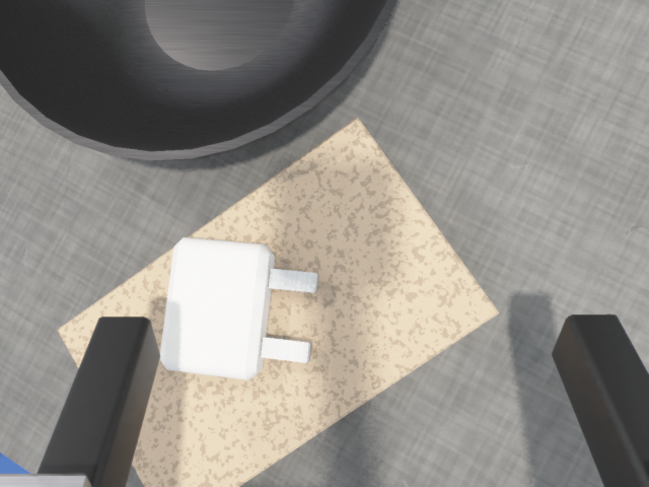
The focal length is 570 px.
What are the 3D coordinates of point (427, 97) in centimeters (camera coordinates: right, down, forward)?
(4.0, -5.6, 22.0)

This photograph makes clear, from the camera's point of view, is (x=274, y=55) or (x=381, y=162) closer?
(x=381, y=162)

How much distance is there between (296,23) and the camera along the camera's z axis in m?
0.23

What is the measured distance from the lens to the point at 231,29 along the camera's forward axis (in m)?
0.23

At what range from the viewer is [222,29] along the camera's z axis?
0.23 metres

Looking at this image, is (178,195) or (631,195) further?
(178,195)

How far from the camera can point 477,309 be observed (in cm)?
18.0

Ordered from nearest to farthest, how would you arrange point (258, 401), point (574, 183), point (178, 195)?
point (258, 401)
point (574, 183)
point (178, 195)

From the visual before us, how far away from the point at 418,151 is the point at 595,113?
66 millimetres

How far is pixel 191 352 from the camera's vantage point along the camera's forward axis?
0.587 feet

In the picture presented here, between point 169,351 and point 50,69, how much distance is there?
0.12 m

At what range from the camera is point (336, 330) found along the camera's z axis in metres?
0.19

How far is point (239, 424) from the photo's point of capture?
188 millimetres

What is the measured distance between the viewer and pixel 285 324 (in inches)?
7.44

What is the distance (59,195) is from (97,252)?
1.21 inches

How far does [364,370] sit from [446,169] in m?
0.08

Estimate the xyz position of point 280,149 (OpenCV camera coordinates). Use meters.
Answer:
(-0.018, -0.037, 0.227)

